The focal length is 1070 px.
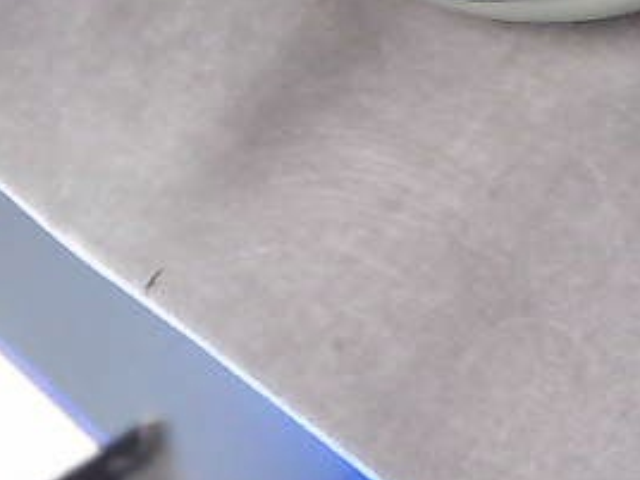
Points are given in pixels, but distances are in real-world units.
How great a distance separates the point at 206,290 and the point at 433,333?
9.9 centimetres

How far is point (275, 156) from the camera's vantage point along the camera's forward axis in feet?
1.447

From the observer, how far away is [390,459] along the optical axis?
366 mm

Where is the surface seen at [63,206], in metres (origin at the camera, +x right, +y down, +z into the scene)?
(-0.109, -0.014, 0.478)

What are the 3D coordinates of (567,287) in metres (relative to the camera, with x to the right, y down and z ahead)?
(0.085, 0.017, 0.363)

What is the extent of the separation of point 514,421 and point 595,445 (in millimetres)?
28

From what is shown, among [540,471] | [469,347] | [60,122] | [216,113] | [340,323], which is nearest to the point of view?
[540,471]

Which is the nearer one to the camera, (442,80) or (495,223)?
(495,223)

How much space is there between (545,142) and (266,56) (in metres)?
0.136

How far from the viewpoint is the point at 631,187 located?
1.209 feet

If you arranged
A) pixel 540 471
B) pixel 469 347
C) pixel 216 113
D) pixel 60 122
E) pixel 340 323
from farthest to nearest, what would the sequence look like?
pixel 60 122
pixel 216 113
pixel 340 323
pixel 469 347
pixel 540 471

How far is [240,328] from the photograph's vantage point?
41.4 cm

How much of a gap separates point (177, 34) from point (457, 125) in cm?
15.0

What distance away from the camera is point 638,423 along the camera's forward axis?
335mm

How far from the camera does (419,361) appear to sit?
1.235ft

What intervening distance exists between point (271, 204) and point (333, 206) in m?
0.028

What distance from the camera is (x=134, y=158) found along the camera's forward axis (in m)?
0.473

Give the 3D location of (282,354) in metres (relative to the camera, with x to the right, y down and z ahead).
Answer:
(-0.013, 0.042, 0.401)

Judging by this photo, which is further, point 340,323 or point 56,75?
point 56,75

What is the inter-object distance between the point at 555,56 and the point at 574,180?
55mm

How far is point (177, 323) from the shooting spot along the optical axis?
429 millimetres

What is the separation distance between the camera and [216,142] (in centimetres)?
45.7

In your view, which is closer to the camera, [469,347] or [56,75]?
[469,347]
